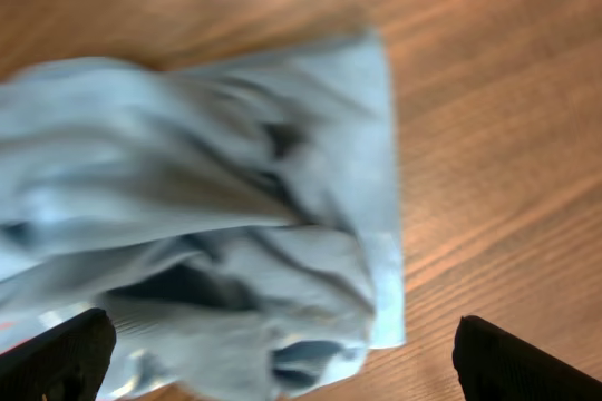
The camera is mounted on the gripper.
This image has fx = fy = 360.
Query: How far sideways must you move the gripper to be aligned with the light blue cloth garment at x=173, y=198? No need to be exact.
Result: 4 centimeters left
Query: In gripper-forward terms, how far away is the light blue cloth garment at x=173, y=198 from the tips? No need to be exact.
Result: 5 centimeters
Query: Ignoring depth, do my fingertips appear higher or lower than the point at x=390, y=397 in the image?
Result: higher
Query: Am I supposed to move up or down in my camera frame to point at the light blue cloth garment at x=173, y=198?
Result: up
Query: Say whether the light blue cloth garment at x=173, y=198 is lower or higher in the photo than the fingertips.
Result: higher
